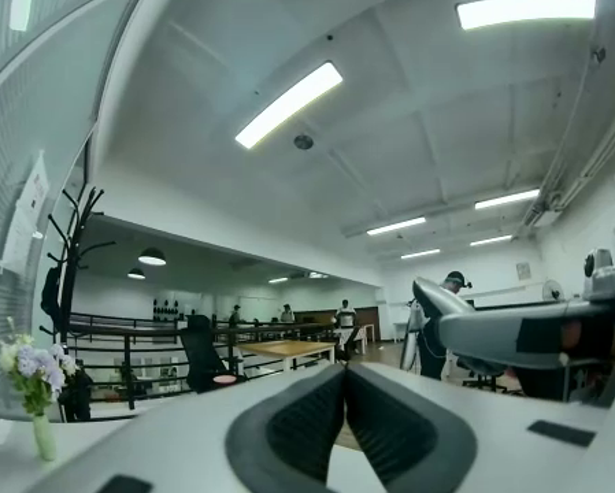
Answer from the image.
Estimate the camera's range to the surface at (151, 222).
~224 cm
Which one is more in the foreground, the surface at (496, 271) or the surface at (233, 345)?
The surface at (233, 345)
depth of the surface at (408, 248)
~565 cm
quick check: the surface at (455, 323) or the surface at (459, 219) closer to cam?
The surface at (455, 323)
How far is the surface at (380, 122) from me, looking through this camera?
~258 cm
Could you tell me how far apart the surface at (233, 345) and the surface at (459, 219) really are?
~585 cm
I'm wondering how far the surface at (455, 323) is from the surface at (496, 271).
~700 cm
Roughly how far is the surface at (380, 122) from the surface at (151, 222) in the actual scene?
~319 cm
